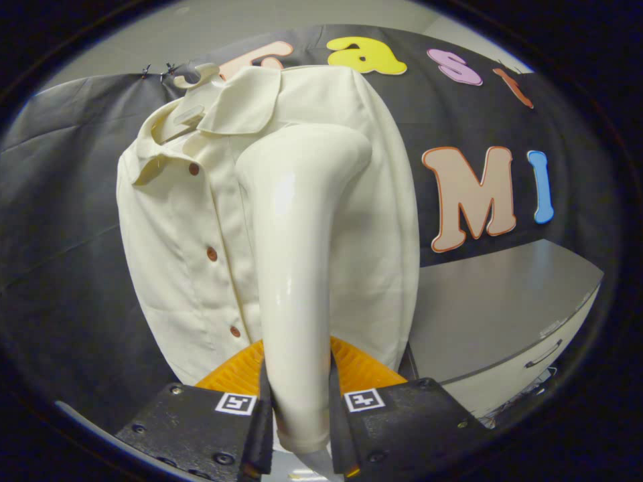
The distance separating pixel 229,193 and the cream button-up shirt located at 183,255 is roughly 0.098 m.
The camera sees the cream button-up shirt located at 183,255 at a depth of 0.208 m.
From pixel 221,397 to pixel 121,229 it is 0.330 m.
